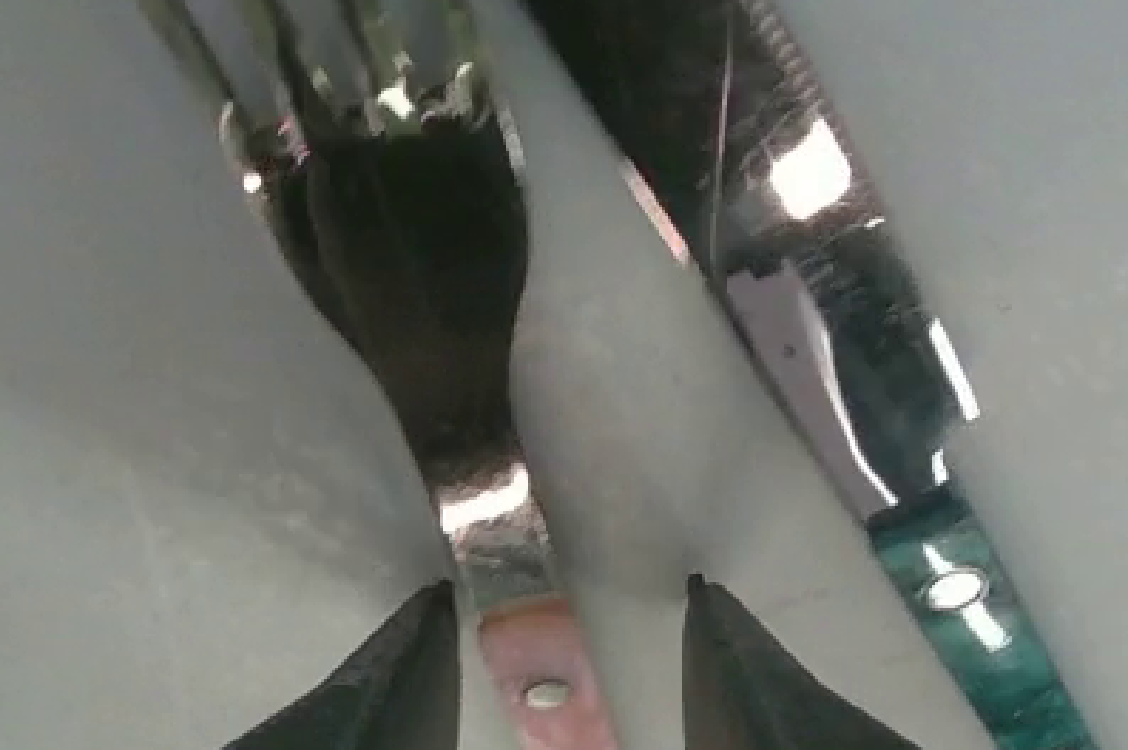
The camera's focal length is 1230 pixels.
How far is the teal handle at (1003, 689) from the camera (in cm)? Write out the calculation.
True size ≈ 1.2 cm
Endpoints: (972, 708), (1053, 661)
Apparent size = √((1053 − 972)² + (708 − 661)²) = 94 px
Depth = focal length × true size / apparent size = 1230 × 1.2 / 94 = 15.7 cm
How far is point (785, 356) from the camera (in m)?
0.128
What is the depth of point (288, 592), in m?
0.148
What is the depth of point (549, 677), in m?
0.152
